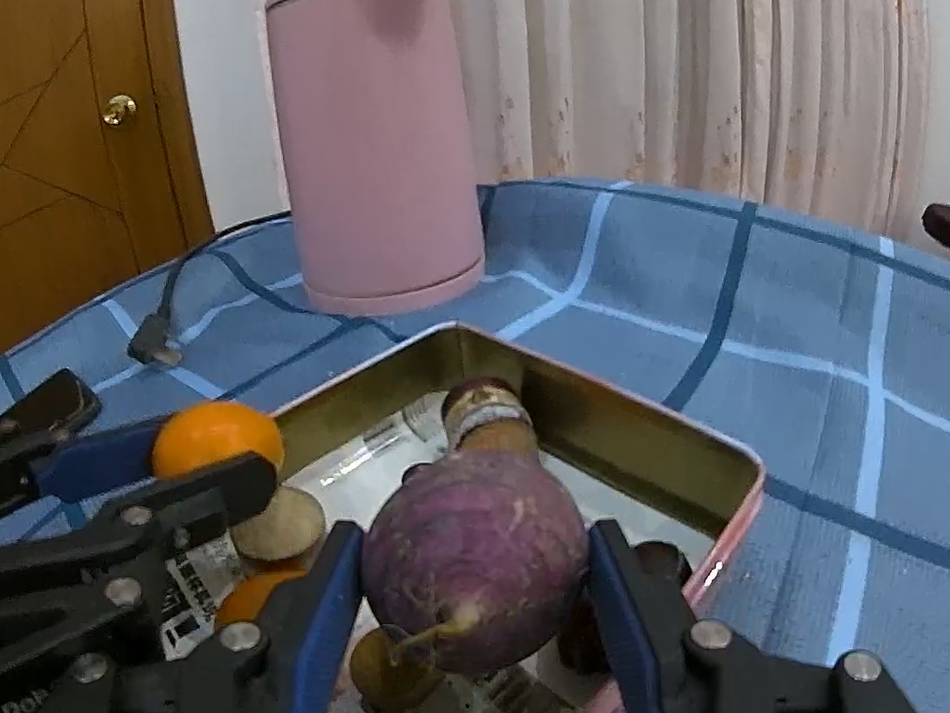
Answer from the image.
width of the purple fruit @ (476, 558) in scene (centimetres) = 4.4
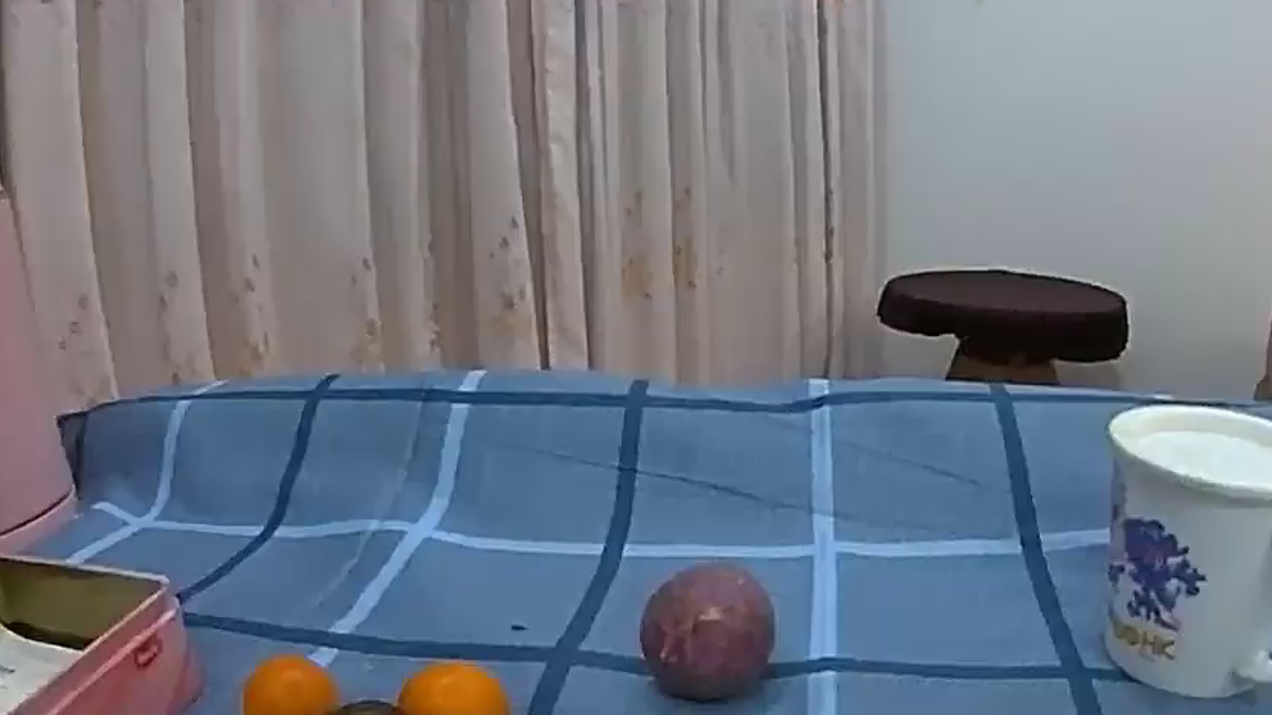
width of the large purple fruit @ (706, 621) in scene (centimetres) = 4.8
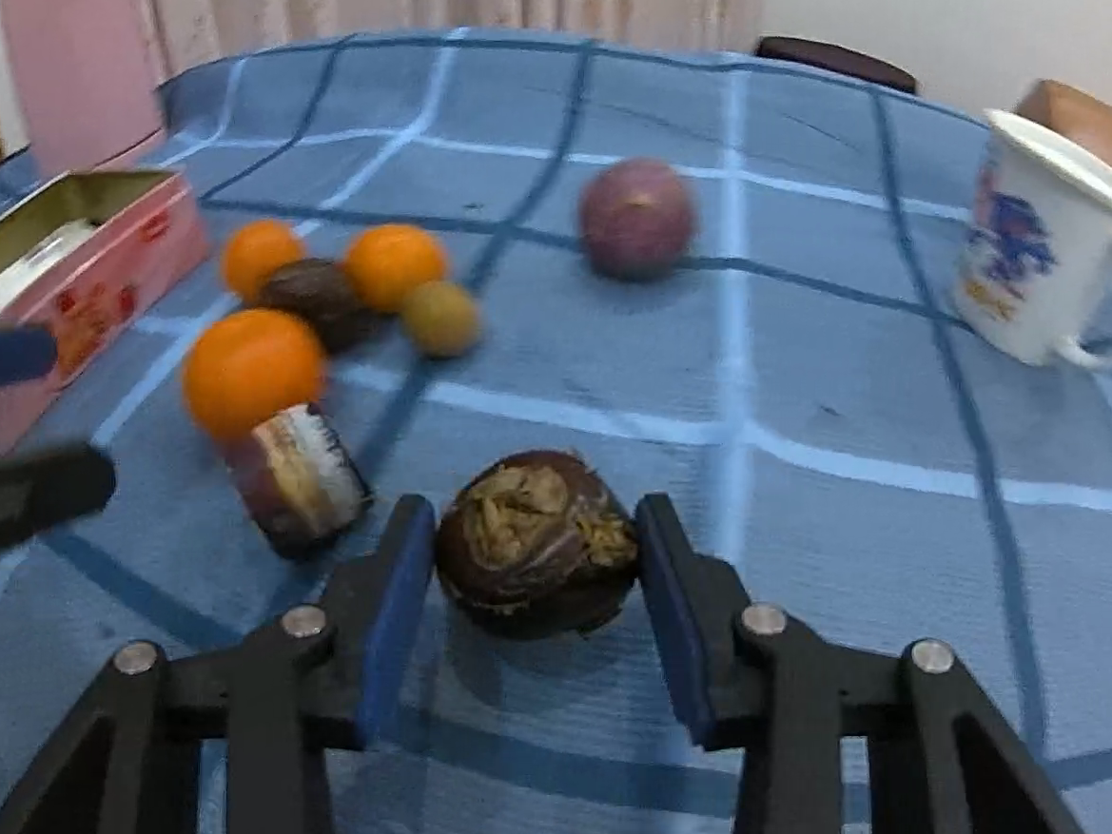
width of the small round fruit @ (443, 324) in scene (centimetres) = 2.5
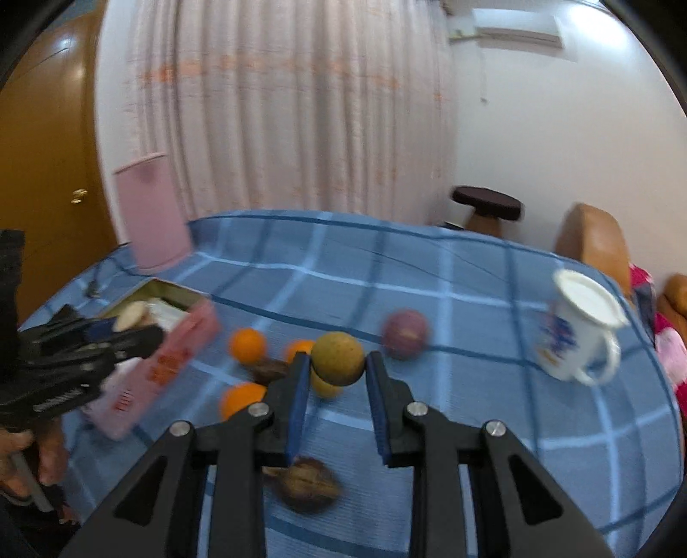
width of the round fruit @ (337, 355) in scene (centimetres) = 2.4
